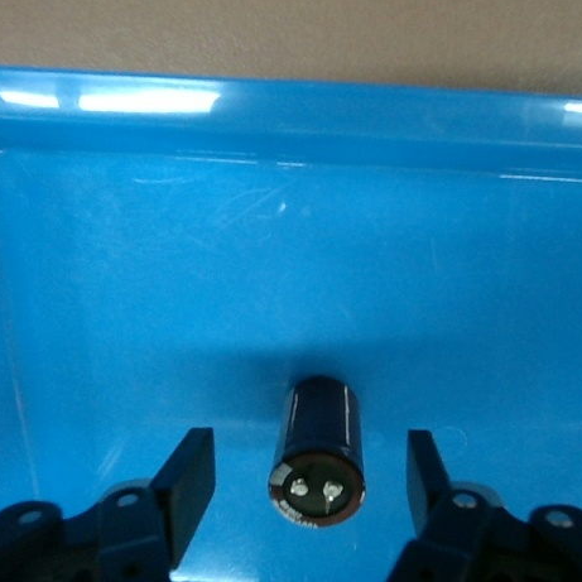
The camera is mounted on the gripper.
The capacitor width?
Answer: 2.7cm
From end to end, how long is the capacitor?
(1) 5.3cm
(2) 11.4cm
Answer: (1)
i need the depth for the capacitor
(1) 15.2cm
(2) 7.3cm
Answer: (1)
